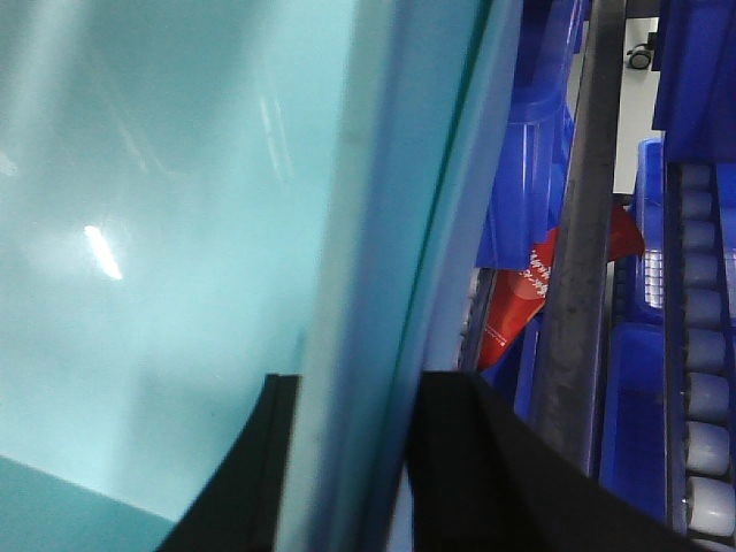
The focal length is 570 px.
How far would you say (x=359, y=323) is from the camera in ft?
0.263

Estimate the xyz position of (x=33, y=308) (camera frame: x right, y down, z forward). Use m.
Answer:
(-0.134, 0.021, 0.229)

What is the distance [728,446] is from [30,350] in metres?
0.388

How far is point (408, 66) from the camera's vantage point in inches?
3.19

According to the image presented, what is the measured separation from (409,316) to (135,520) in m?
0.182

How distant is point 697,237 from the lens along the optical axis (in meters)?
0.459

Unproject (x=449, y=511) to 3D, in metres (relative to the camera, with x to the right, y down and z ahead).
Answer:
(0.011, 0.034, 0.075)

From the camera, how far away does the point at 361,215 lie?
0.078 metres

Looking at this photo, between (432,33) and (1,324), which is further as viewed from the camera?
(1,324)

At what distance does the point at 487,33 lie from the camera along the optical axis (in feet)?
0.343

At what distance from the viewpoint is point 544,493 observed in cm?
7.1

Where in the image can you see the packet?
[516,304]

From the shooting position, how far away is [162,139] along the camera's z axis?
0.705 feet

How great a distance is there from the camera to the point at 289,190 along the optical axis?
0.682ft

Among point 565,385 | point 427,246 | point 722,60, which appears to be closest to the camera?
point 427,246

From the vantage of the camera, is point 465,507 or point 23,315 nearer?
point 465,507

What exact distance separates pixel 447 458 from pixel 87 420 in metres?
0.187

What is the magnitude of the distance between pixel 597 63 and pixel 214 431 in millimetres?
480
